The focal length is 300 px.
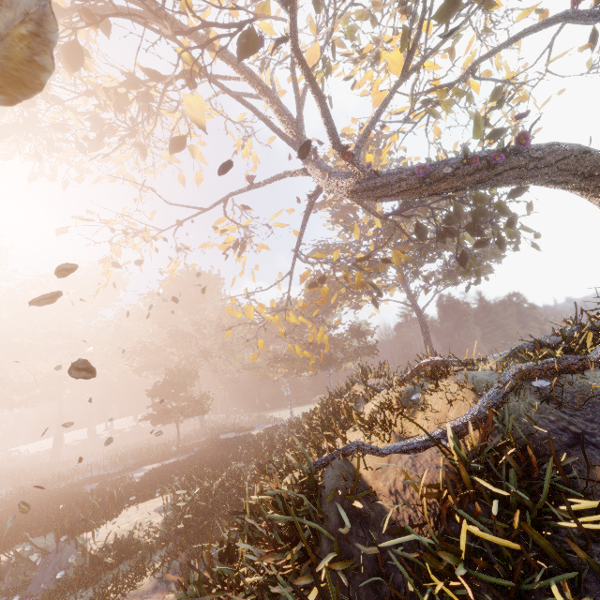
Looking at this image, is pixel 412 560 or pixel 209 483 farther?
pixel 209 483

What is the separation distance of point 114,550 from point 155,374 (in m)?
35.0

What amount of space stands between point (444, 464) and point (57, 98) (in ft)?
65.9

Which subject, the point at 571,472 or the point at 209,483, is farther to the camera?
the point at 209,483

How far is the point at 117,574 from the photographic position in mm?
10492

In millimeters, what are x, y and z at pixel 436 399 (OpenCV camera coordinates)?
(3355, 2456, 7379)

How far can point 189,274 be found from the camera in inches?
1901

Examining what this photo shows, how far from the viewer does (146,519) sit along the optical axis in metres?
14.2

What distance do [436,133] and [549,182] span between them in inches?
460

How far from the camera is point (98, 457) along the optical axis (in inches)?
1981

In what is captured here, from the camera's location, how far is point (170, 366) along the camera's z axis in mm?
44812

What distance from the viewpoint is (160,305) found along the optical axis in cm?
4941

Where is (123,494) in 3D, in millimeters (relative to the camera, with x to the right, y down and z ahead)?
(-11082, 12199, 18812)

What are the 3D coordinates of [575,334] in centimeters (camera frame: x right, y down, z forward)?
(757, 94, 826)

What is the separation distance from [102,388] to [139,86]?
8118 centimetres

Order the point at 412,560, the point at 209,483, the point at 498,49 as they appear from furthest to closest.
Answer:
the point at 209,483 > the point at 498,49 > the point at 412,560

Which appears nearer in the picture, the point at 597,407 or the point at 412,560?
the point at 412,560

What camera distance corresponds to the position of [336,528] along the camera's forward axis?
167 inches

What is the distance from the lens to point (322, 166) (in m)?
10.8

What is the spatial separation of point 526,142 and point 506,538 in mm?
7891

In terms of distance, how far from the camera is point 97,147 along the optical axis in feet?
51.1

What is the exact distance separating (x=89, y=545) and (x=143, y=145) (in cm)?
1816

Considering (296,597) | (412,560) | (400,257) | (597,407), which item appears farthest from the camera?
(400,257)
